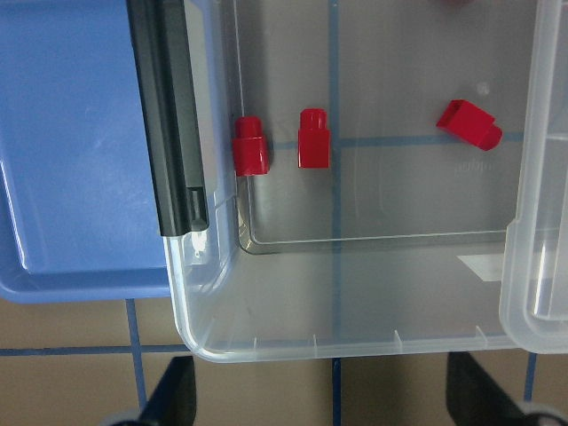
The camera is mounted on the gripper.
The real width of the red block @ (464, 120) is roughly 3.2 centimetres.
